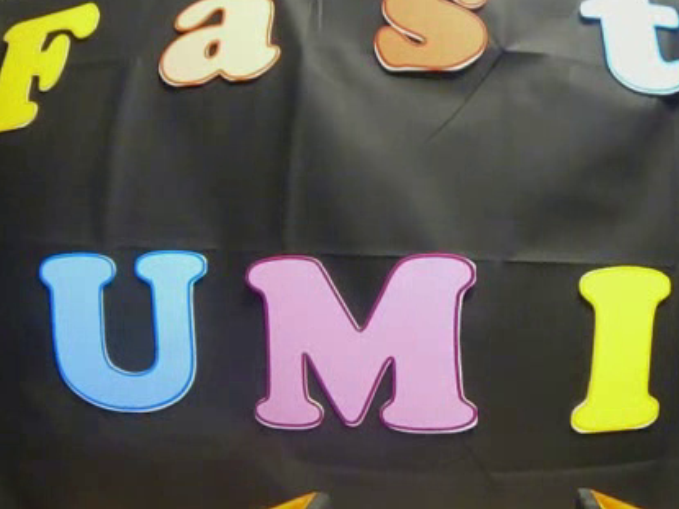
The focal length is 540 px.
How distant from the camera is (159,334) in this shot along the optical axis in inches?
33.81

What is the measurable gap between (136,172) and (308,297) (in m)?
0.409

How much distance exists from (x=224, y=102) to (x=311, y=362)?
20.87 inches

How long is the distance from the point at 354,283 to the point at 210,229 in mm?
266

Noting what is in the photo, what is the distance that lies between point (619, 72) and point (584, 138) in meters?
0.185

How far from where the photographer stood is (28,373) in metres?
0.880

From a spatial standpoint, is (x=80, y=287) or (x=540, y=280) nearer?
(x=540, y=280)

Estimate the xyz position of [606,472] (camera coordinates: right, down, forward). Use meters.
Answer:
(0.428, 0.413, 0.723)

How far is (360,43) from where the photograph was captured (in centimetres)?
88.0

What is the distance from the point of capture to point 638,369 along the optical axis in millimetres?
731

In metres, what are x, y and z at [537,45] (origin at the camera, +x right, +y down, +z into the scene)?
(0.339, -0.438, 0.838)

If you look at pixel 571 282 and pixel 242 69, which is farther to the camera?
pixel 242 69

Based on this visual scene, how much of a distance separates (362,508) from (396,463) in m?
0.114

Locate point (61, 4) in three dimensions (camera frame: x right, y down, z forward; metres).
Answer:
(-0.685, -0.652, 0.975)

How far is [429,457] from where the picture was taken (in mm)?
771

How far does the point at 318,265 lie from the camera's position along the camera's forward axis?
2.714 feet

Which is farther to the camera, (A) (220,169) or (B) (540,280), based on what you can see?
(A) (220,169)

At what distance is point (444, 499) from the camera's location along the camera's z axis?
765 mm

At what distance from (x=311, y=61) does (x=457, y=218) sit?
16.15 inches

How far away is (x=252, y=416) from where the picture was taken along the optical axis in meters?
0.826

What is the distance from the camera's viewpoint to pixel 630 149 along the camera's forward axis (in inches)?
30.97
